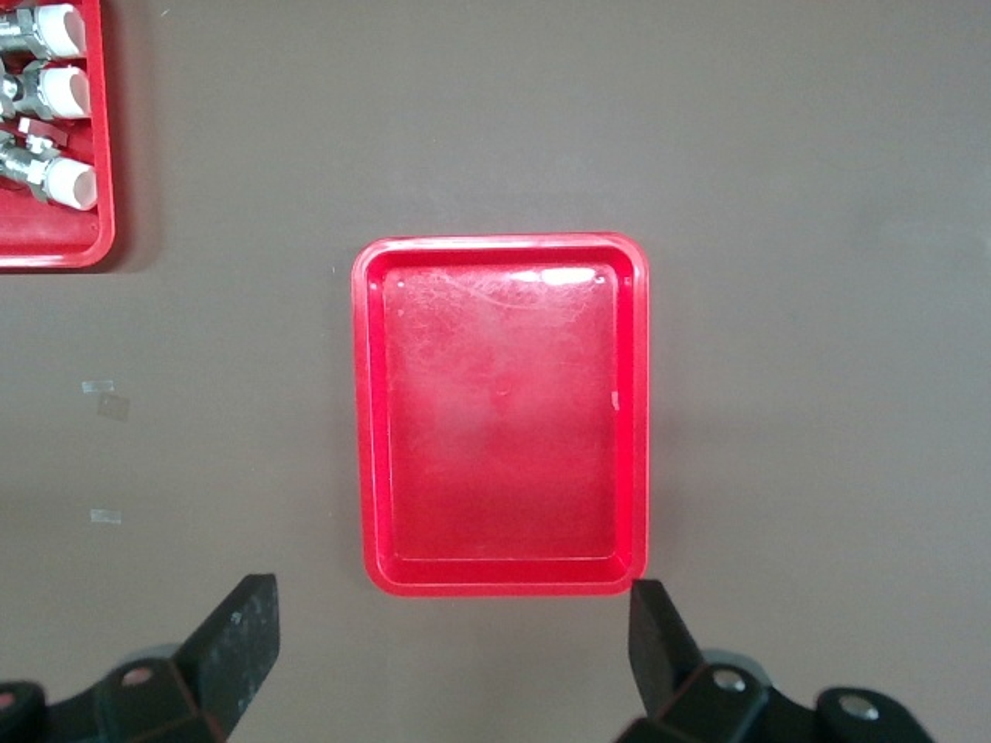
Sideways adjustment for the tray @ (500, 344)? (in meters) Tell me briefly.
=> Taken left-right from the claw, the tray @ (500, 344) is located 0.016 m to the right.
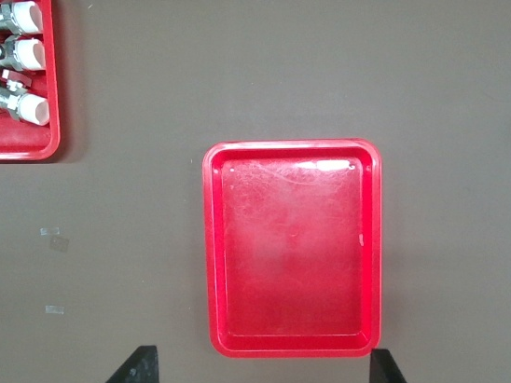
Sideways adjustment for the tray @ (292, 207)? (in meters) Tell me briefly.
=> Taken left-right from the claw, the tray @ (292, 207) is located 0.016 m to the right.
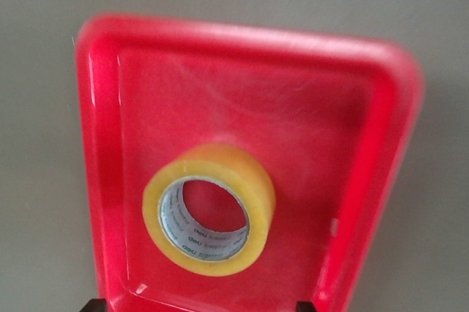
Sideways adjustment for the tape @ (204, 251)? (in meters) Tell me briefly.
=> Taken left-right from the claw, the tape @ (204, 251) is located 0.008 m to the left.
